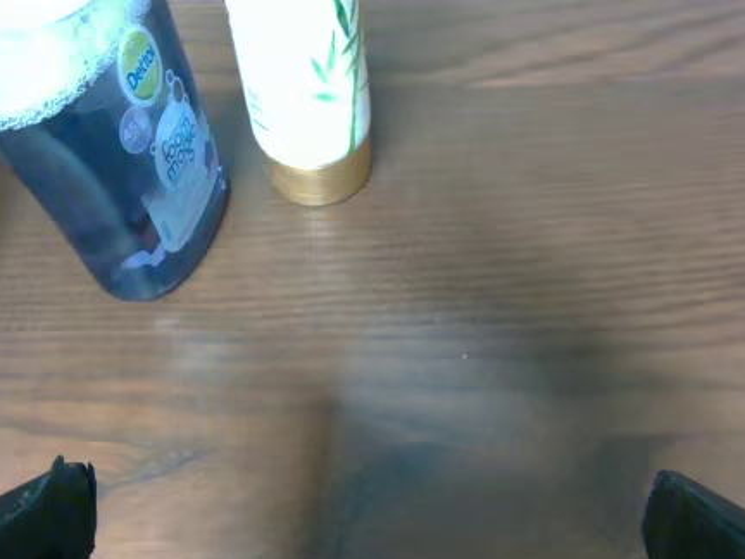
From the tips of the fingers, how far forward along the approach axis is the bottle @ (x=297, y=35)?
about 0.13 m
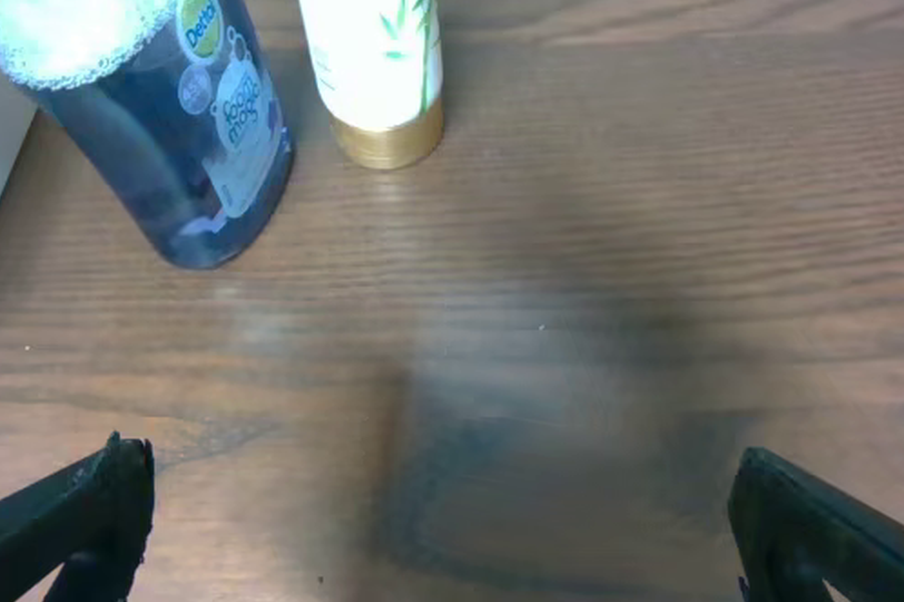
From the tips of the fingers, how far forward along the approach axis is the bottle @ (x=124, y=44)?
about 0.09 m
